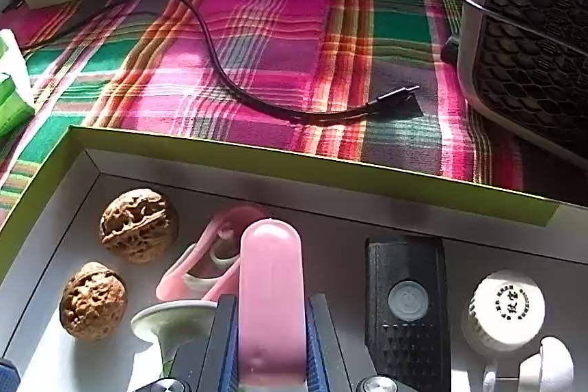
[request] Measure the width of the pink clip at (271,272) from the image. Give it in m.
[reply] 0.017 m
[request] Estimate the physical length of the pink clip at (271,272) from the picture. Give it in m.
[reply] 0.046 m
[request] How far is the white round cap at (503,315) from me, looking through this camera in m?
[reply] 0.116 m
